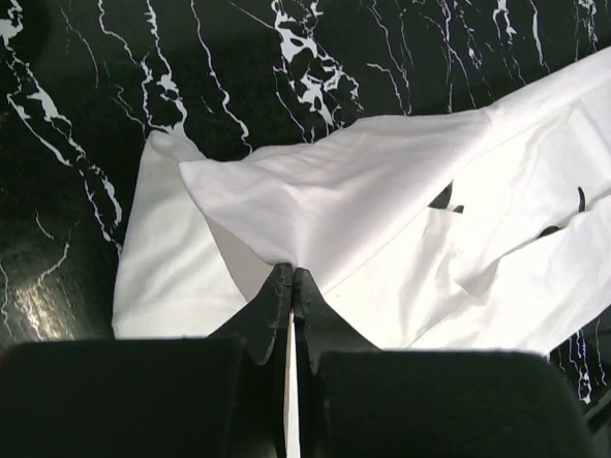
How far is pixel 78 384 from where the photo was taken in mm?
31

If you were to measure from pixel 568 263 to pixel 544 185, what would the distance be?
9.3cm

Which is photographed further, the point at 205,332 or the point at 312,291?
the point at 205,332

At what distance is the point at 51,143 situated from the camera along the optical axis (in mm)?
213

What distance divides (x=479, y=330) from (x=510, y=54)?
0.257 m

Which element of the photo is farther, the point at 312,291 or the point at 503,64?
the point at 503,64

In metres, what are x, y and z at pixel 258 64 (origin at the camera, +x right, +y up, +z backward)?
(-0.031, 0.108, -0.263)

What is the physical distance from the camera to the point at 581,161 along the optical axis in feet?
1.420

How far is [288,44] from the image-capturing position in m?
0.271

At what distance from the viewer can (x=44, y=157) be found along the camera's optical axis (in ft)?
0.695

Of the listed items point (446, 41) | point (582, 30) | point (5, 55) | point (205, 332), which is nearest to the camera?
point (5, 55)

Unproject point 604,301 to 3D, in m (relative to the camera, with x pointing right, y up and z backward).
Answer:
(0.347, -0.084, -0.468)

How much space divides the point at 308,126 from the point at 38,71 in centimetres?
16.1

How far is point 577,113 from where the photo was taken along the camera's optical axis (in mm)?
421

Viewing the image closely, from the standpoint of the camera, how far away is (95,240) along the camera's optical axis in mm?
226

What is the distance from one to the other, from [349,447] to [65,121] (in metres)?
0.241

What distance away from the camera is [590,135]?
17.14 inches

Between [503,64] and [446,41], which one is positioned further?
[503,64]

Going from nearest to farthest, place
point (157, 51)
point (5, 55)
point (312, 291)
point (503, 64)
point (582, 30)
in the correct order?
point (312, 291), point (5, 55), point (157, 51), point (503, 64), point (582, 30)

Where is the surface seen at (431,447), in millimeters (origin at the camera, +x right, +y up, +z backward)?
(9, -16, -29)

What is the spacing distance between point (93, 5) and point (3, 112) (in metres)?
0.075

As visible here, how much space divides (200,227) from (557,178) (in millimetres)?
368

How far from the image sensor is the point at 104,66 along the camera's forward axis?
0.222 m
